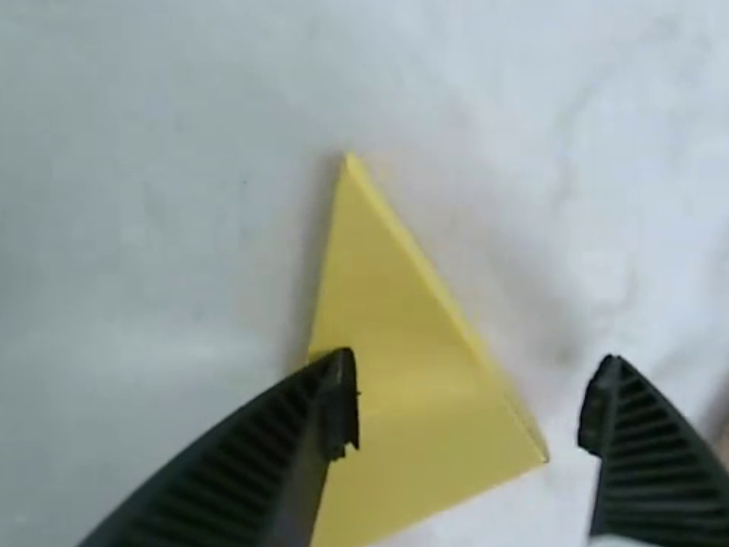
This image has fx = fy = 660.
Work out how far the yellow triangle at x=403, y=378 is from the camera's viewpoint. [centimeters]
13.1 cm, roughly.
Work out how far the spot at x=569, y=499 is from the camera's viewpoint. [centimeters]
14.4 cm, roughly.
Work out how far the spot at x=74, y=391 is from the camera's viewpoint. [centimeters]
13.9 cm, roughly.
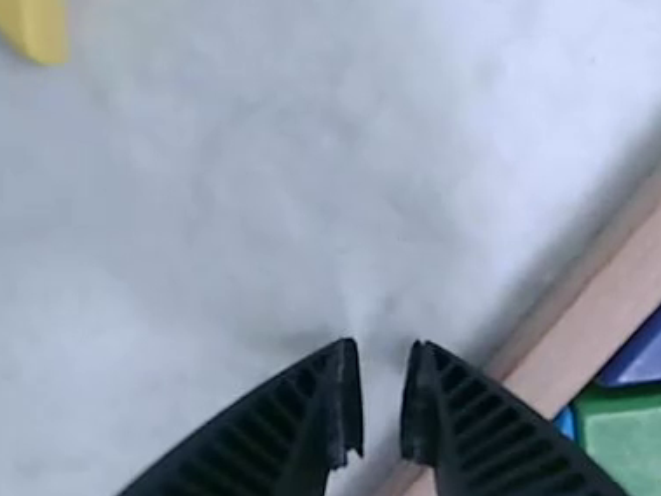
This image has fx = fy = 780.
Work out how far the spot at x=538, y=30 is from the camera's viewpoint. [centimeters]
10.8 cm, roughly.
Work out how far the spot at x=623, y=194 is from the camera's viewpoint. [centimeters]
11.5 cm, roughly.
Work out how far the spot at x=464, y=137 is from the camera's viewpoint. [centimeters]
11.4 cm, roughly.
